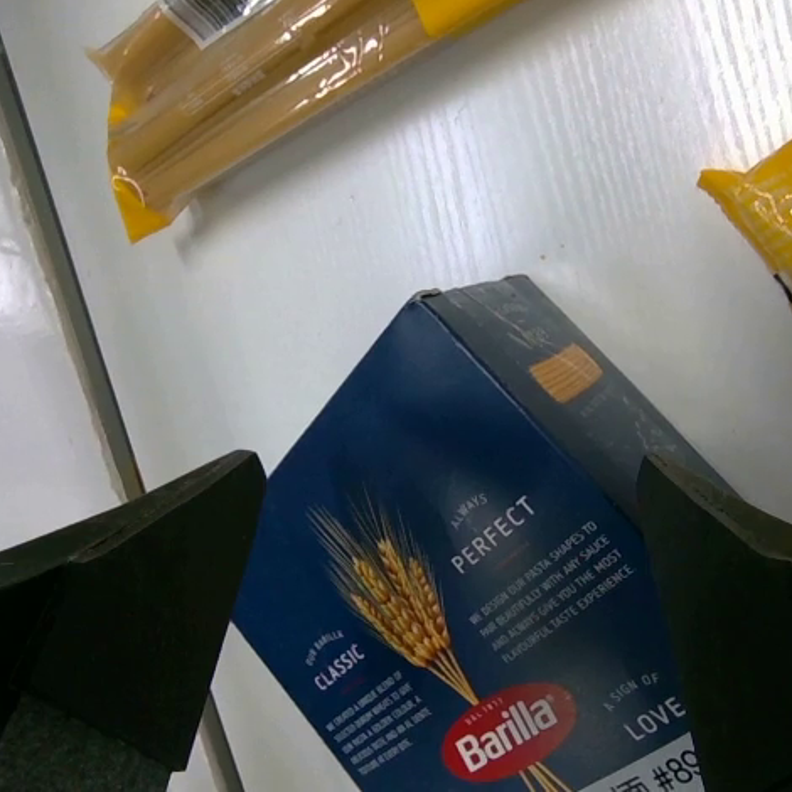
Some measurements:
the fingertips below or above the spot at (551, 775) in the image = above
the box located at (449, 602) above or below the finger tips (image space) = below
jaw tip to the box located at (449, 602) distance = 4.6 cm
